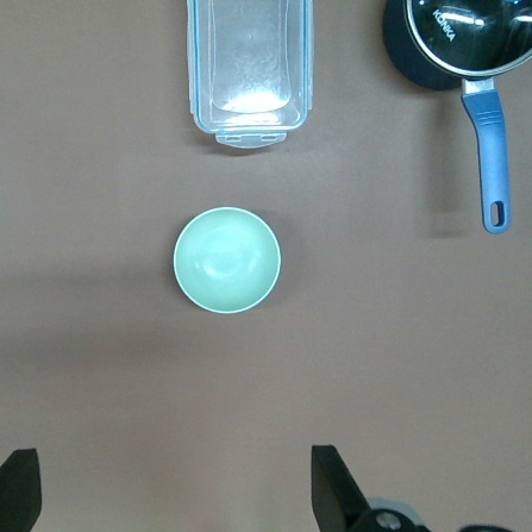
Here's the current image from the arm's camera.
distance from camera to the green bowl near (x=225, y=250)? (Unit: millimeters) Roughly 623 millimeters.
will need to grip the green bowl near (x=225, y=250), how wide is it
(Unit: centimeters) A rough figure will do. Best guess: 14 centimeters.
